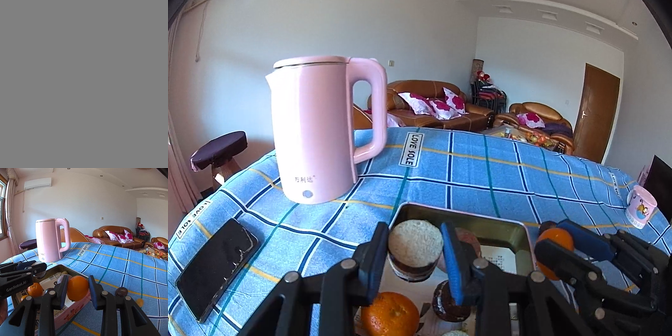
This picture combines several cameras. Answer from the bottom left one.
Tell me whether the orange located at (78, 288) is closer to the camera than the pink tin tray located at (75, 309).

Yes.

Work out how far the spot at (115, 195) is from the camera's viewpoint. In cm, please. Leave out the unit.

249.8

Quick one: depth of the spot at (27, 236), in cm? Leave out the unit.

180.5

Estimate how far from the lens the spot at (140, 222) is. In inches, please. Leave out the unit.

127.7

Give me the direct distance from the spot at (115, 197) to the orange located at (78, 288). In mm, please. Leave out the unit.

3640

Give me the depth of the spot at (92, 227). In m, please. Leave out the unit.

2.565

